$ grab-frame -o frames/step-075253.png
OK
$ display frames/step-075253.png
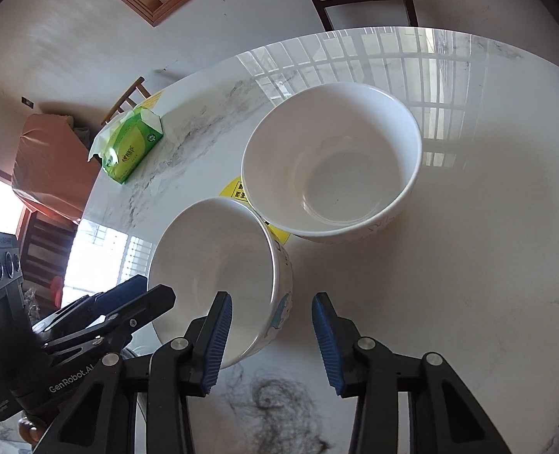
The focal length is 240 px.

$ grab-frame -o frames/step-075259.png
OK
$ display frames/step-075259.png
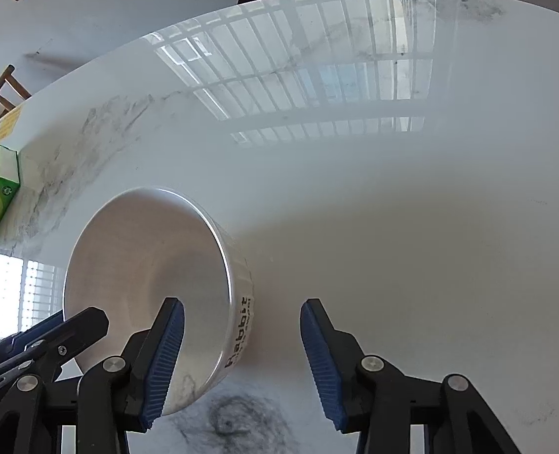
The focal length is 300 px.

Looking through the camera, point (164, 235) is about 17.4 centimetres away.
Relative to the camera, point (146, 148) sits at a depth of 23.3 centimetres.
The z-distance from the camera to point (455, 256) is 14.6 centimetres.
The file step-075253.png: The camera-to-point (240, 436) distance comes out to 14.6 centimetres.
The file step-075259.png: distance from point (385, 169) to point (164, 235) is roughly 13.8 centimetres
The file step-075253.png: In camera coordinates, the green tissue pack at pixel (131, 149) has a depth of 35.0 centimetres.
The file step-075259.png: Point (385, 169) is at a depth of 17.0 centimetres.
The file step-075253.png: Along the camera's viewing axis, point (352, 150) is 18.5 centimetres out.
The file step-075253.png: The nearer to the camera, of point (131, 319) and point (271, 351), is point (131, 319).
